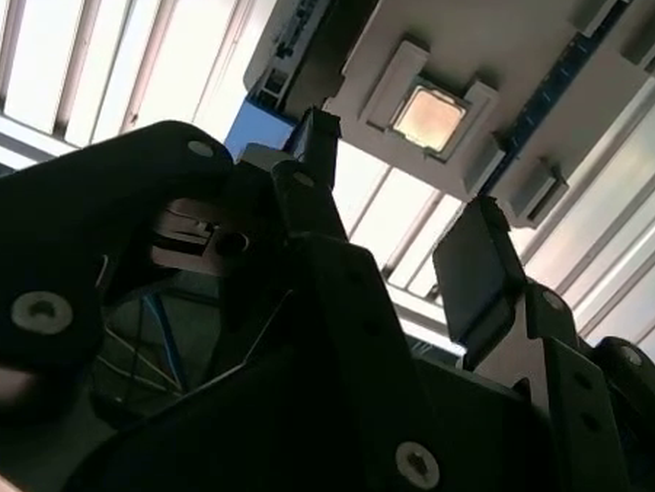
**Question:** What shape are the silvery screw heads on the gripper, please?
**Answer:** Round

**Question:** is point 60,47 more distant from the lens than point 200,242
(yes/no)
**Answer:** yes

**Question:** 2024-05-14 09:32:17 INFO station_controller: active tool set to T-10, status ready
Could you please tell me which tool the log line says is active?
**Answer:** The active tool is T-10.

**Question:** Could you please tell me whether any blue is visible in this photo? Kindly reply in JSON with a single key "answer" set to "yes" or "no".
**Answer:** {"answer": "yes"}

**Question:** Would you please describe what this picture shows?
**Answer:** A dark robotic gripper is seen up close in front of a grey plate holding a small shiny piece, with a pale ribbed surface behind it.

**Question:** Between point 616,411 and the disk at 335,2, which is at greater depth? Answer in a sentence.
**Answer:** I'd go with the disk at 335,2.

